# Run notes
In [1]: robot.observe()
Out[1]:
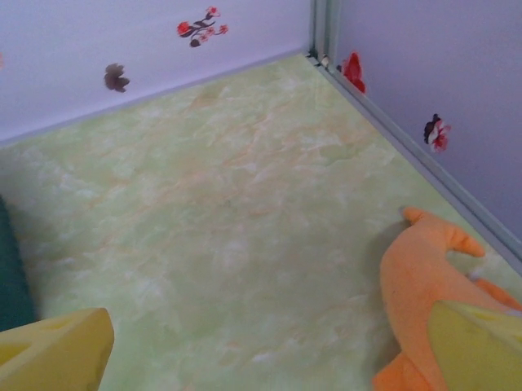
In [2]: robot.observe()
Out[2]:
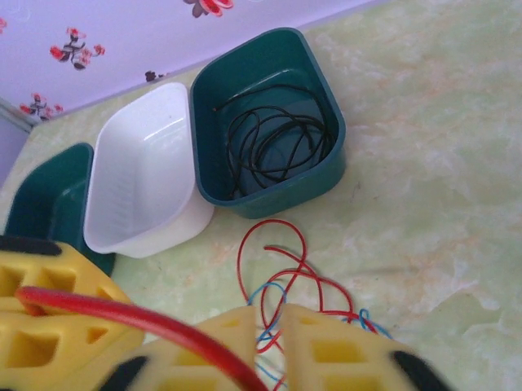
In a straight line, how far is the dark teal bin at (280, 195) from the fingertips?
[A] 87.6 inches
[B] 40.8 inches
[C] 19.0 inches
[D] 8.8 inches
D
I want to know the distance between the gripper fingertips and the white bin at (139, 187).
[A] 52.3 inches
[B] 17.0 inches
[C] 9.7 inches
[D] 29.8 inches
B
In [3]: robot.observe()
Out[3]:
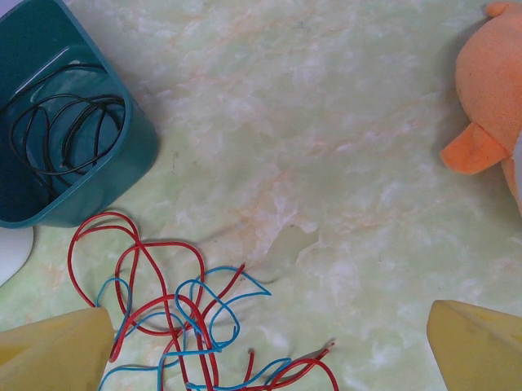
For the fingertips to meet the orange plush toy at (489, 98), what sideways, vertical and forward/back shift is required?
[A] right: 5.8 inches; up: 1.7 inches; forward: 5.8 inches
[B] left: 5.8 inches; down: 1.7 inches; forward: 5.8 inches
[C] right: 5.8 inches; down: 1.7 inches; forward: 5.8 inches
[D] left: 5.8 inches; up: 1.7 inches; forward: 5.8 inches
A
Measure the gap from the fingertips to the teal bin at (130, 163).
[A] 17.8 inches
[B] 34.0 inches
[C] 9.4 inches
C
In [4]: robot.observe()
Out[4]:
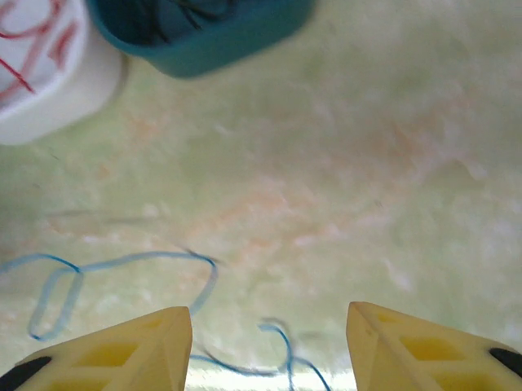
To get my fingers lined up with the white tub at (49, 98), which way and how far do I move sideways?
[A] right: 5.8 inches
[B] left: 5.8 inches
B
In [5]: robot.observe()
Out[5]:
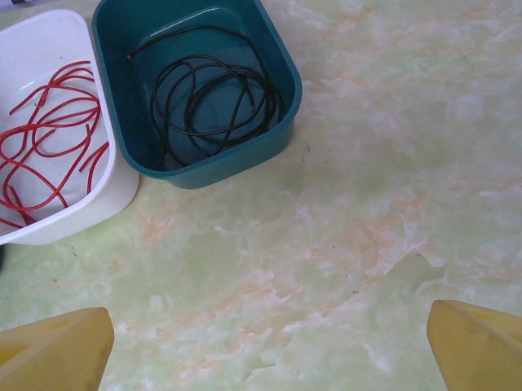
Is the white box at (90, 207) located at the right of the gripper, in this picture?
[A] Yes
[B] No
B
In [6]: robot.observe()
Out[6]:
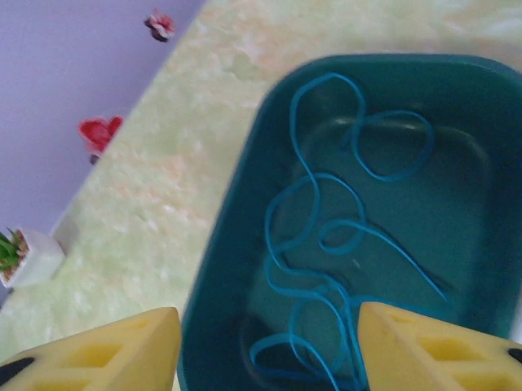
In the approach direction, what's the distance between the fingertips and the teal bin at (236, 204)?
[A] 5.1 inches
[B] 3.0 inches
A
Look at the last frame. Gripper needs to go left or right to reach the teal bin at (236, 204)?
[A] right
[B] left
B
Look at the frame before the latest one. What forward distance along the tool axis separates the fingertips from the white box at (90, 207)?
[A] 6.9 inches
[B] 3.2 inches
A
